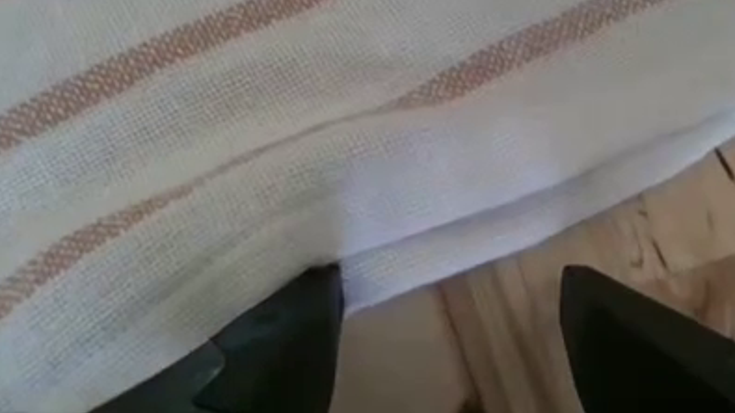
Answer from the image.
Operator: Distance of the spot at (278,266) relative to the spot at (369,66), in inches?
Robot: approximately 1.6in
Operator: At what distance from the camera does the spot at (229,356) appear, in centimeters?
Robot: approximately 7.1cm
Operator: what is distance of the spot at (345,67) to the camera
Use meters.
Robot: approximately 0.111m
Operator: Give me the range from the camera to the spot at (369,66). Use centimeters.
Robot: approximately 11.1cm
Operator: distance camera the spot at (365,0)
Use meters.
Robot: approximately 0.113m
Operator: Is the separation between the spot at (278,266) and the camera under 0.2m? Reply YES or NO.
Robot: YES
